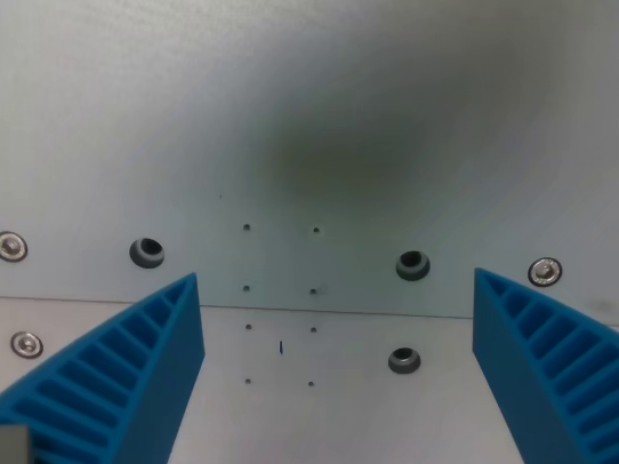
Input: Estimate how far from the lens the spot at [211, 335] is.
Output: roughly 0.370 meters
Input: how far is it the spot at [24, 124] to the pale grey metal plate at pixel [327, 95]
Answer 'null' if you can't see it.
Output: roughly 0.138 meters
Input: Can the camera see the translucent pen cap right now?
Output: no
